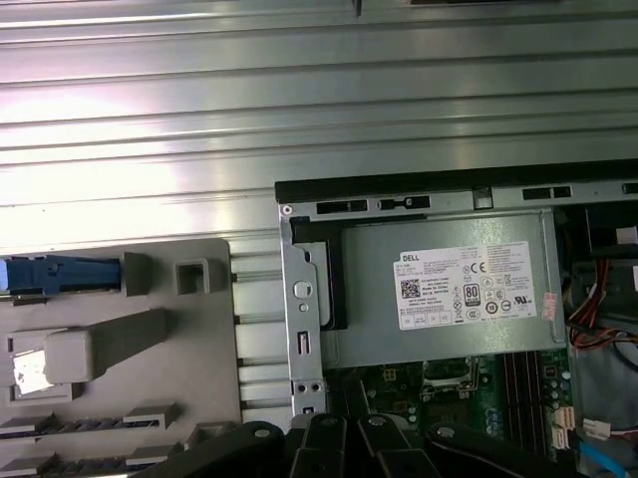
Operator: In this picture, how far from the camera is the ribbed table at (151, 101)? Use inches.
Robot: 14.9 in
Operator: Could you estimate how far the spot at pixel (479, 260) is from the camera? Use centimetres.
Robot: 21.8 cm
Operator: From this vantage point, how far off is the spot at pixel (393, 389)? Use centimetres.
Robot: 34.9 cm
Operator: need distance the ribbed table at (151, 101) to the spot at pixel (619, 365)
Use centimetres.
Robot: 51.9 cm
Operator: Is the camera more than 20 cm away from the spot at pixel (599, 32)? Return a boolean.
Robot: true
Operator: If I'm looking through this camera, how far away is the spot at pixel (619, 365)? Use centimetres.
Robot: 37.5 cm
